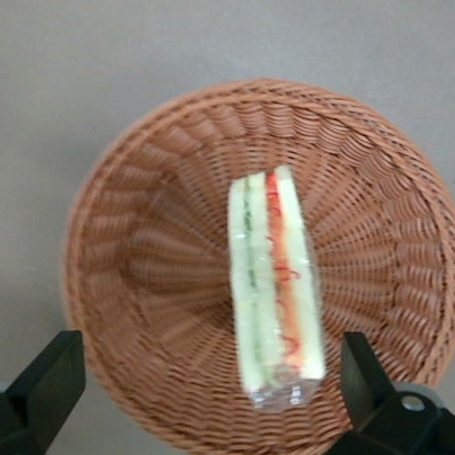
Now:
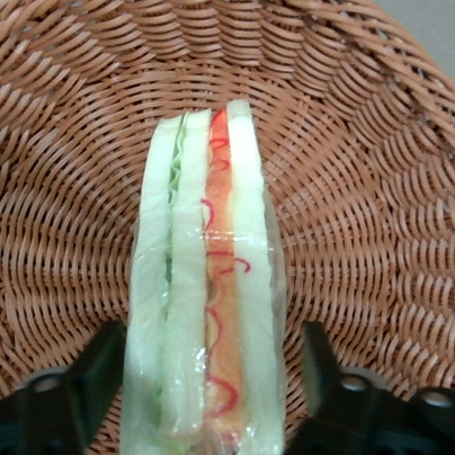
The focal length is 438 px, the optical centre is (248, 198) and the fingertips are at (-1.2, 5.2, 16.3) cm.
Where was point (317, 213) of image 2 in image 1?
[338, 231]
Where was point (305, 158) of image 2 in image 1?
[328, 195]
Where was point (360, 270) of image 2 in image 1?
[371, 265]
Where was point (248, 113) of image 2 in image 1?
[289, 175]
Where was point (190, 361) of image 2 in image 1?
[272, 329]
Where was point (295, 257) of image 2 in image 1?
[326, 260]
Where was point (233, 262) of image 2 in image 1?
[289, 274]
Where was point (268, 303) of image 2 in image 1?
[311, 295]
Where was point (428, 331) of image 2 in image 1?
[418, 303]
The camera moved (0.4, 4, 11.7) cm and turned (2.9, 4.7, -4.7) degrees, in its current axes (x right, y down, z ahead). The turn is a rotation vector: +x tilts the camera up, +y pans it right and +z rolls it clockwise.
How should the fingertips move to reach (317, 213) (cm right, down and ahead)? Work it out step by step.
Match in image 1: (338, 231)
Lens distortion: small
Corrected for the turn = (338, 231) rotated by (-2.9, -4.7, 4.7) degrees = (298, 259)
Shift in y = 259 - 213 = 46 px
Pixels from centre = 259 - 198 = 61 px
Depth = (focal length * move down - pixels from centre * move ahead) / shift = (438 * 4 - 61 * 11.7) / 46 = (1752 - 713.7) / 46 = 1038.3 / 46 = 22.6 cm
Right of the camera = (x - centre x) * depth / focal length = (317 - 248) * 22.6 / 438 = 3.6 cm
Down from the camera = (y - centre y) * depth / focal length = (213 - 198) * 22.6 / 438 = 0.8 cm
From the fingertips = (right, down, depth) - fingertips = (3.6, 0.8, 22.6) - (-1.2, 5.2, 16.3) = (4.8, -4.4, 6.3) cm
Between the fingers? no
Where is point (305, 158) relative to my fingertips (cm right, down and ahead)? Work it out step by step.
Match in image 1: (328, 195)
Lens distortion: small
Corrected for the turn = (328, 195) rotated by (-2.9, -4.7, 4.7) degrees = (291, 222)
Shift in y = 222 - 158 = 64 px
Pixels from centre = 222 - 198 = 24 px
Depth = (focal length * move down - pixels from centre * move ahead) / shift = (438 * 4 - 24 * 11.7) / 64 = (1752 - 280.8) / 64 = 1471.2 / 64 = 23.0 cm
Right of the camera = (x - centre x) * depth / focal length = (305 - 248) * 23.0 / 438 = 3.0 cm
Down from the camera = (y - centre y) * depth / focal length = (158 - 198) * 23.0 / 438 = -2.1 cm
From the fingertips = (right, down, depth) - fingertips = (3.0, -2.1, 23.0) - (-1.2, 5.2, 16.3) = (4.2, -7.3, 6.7) cm
Between the fingers? no
